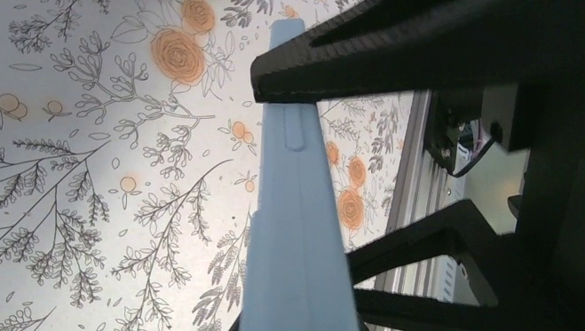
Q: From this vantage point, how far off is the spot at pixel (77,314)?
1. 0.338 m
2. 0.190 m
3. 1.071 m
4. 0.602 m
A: 2
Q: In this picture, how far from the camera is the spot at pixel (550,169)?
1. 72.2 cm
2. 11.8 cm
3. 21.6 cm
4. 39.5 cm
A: 2
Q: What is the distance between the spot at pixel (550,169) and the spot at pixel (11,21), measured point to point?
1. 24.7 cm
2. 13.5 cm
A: 1
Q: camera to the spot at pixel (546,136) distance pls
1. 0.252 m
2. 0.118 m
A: 2
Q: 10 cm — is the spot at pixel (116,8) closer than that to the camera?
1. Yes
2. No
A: 2
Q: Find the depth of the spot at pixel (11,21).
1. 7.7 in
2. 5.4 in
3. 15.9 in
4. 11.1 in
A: 1
